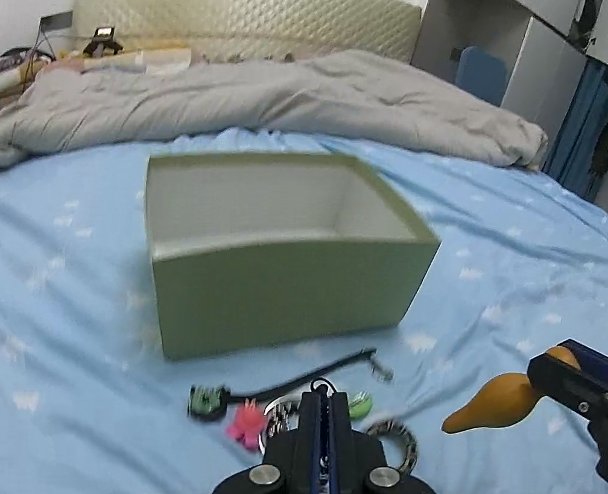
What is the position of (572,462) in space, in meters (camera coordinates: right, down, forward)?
(0.256, 0.193, 0.238)

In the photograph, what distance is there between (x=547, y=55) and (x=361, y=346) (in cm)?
224.8

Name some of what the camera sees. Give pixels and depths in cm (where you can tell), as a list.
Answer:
- black cord [307,379]
- open pale green box [278,278]: 27.3 cm
- patterned bangle [403,437]
- pink charm [245,423]: 24.1 cm
- padded headboard [248,13]: 148.8 cm
- rumpled grey duvet [236,98]: 72.2 cm

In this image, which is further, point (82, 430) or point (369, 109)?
point (369, 109)

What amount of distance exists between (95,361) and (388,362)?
0.263m

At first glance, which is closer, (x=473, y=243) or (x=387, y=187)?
(x=387, y=187)

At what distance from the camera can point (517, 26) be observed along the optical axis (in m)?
1.543

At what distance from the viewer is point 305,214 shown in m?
0.460

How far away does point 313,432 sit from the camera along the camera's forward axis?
0.293 feet

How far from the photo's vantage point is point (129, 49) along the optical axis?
1.374 meters

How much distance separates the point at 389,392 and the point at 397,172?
49.3 centimetres

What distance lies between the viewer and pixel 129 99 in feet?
2.212

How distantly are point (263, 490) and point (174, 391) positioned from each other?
0.737 ft

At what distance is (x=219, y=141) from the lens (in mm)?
660

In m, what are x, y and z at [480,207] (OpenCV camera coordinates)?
(0.345, -0.087, 0.674)

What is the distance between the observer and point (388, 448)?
0.245 m

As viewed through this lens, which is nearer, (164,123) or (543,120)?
(164,123)

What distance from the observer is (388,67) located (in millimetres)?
1259
